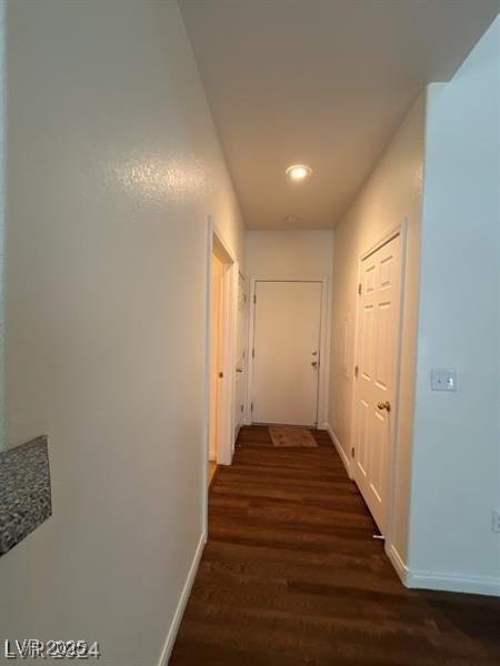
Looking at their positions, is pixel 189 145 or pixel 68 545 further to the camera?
pixel 189 145

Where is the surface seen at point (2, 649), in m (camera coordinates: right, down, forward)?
(-0.37, 0.47, 0.46)

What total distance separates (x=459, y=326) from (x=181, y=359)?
1.39m

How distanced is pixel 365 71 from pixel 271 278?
2.66 meters

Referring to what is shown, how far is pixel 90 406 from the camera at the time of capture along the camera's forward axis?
27.3 inches

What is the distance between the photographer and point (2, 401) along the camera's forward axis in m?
0.47

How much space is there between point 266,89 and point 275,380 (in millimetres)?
3175

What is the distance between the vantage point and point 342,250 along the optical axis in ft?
11.5

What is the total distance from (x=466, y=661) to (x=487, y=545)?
524 mm

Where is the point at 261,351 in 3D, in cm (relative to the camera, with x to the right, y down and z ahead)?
(16, 25, 416)

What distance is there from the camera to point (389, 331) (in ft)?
6.53

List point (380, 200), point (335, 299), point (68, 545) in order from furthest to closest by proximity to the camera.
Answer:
point (335, 299)
point (380, 200)
point (68, 545)

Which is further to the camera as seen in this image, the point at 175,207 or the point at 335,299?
the point at 335,299

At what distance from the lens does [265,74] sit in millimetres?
1532

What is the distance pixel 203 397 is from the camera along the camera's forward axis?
182 cm

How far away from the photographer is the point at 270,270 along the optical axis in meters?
4.09

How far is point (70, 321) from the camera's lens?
0.62m

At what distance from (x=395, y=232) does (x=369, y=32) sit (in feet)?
3.15

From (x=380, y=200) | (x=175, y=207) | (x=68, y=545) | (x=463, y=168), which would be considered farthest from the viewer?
(x=380, y=200)

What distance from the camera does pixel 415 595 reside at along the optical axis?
157 centimetres

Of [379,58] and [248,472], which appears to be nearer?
[379,58]

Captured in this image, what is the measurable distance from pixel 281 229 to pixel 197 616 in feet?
12.3

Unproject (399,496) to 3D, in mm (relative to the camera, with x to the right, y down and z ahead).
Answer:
(839, 920, 1745)
